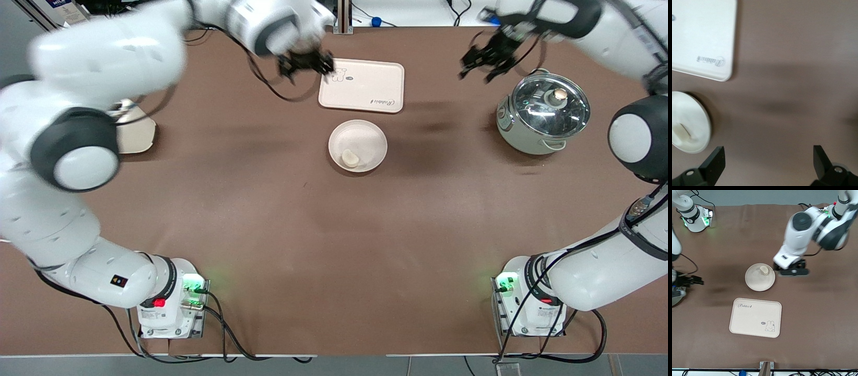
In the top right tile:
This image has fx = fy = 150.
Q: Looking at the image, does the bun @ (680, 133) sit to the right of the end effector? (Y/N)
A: N
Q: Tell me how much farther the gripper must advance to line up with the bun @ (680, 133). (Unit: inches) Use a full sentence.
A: Along the tool axis, the bun @ (680, 133) sits beyond the tool tip by 12.1 inches.
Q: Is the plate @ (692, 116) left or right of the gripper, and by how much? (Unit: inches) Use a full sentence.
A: The left/right gap between the gripper fingers and the plate @ (692, 116) measures 9.9 inches to the left.
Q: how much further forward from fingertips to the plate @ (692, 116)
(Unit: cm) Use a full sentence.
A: The axial distance from the jaws to the plate @ (692, 116) is 29.1 centimetres.
